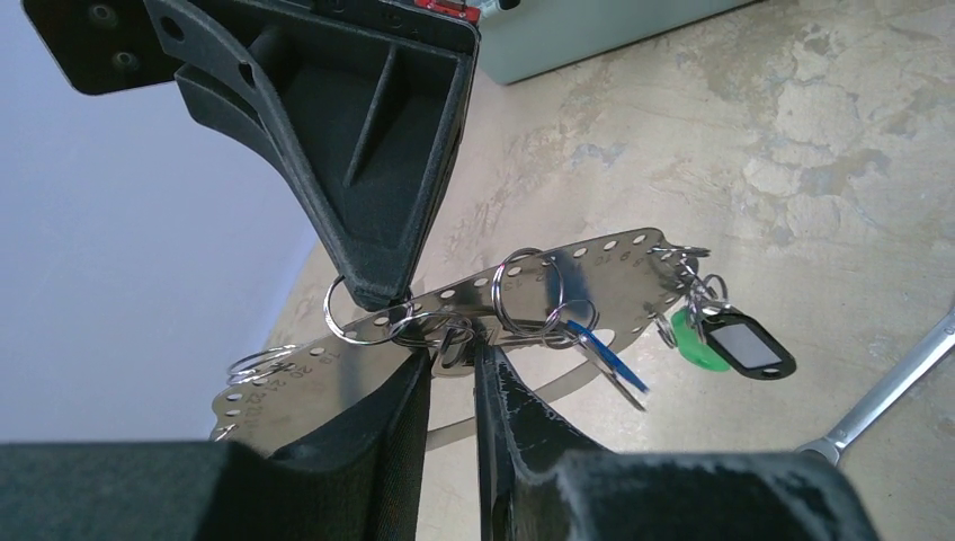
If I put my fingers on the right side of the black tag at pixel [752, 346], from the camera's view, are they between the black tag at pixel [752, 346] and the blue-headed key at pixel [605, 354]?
no
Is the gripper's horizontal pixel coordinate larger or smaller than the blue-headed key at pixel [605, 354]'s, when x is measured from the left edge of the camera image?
smaller
